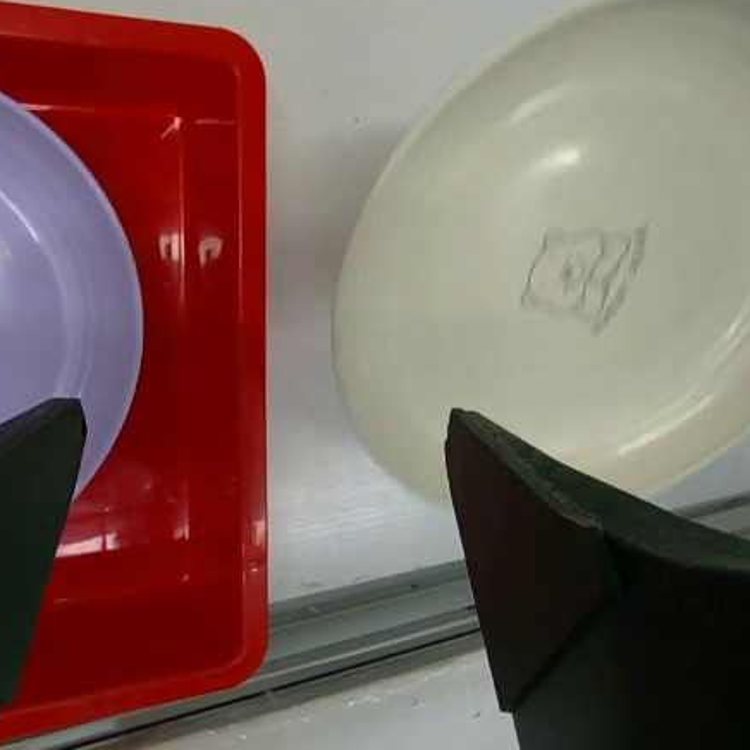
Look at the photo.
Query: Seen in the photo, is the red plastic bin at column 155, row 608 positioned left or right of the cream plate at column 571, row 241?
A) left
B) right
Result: A
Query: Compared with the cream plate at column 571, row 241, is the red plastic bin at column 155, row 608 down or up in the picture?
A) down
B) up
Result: A
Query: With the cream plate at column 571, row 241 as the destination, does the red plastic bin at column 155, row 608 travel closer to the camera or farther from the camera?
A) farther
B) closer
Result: B
